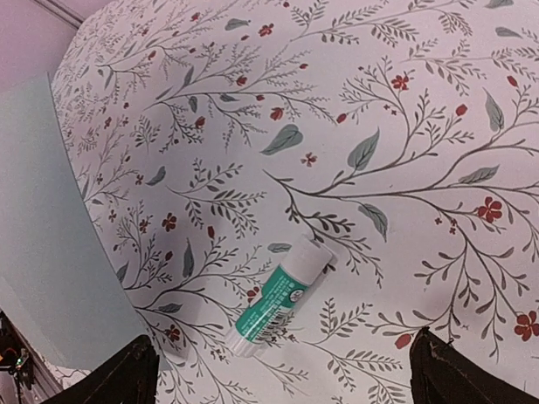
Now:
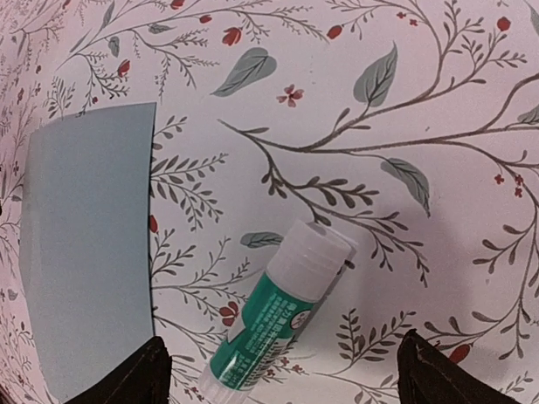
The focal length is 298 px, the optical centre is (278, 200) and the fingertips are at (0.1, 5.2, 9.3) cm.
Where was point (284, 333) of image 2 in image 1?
[285, 303]
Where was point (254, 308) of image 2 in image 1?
[269, 285]
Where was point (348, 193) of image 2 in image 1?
[336, 223]
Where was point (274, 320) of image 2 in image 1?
[280, 292]
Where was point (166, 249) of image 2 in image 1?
[218, 249]
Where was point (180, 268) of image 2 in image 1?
[225, 262]
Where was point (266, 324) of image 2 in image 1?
[275, 294]
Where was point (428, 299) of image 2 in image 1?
[382, 297]
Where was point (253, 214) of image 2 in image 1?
[277, 231]
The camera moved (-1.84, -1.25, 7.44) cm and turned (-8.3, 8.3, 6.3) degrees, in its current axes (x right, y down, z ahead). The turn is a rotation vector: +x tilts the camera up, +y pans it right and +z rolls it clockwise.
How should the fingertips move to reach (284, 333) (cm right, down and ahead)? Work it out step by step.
In image 1: (285, 303)
Lens distortion: small
Without the rotation = (285, 303) rotated by (8.3, -8.3, -6.3) degrees = (251, 258)
Disparity in y = 258 - 333 = -75 px
Pixels from centre = 258 - 200 = 58 px
Depth = (focal length * move down - pixels from centre * move ahead) / disparity = (298 * (-1.25) - 58 * 7.44) / (-75) = (-372.5 - 431.52) / (-75) = -804.02 / (-75) = 10.7 cm
Right of the camera ~ 0.2 cm
Down from the camera ~ 5.1 cm
From the fingertips = (right, down, depth) - fingertips = (0.2, 5.1, 10.7) - (0.1, 5.2, 9.3) = (0.1, -0.1, 1.4) cm
Between the fingers? maybe
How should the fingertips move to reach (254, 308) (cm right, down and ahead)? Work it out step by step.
In image 1: (269, 285)
Lens distortion: small
Without the rotation = (269, 285) rotated by (8.3, -8.3, -6.3) degrees = (233, 243)
Disparity in y = 243 - 308 = -65 px
Pixels from centre = 243 - 200 = 43 px
Depth = (focal length * move down - pixels from centre * move ahead) / disparity = (298 * (-1.25) - 43 * 7.44) / (-65) = (-372.5 - 319.92) / (-65) = -692.42 / (-65) = 10.7 cm
Right of the camera ~ -0.9 cm
Down from the camera ~ 4.0 cm
From the fingertips = (right, down, depth) - fingertips = (-0.9, 4.0, 10.7) - (0.1, 5.2, 9.3) = (-1.0, -1.2, 1.4) cm
Between the fingers? no
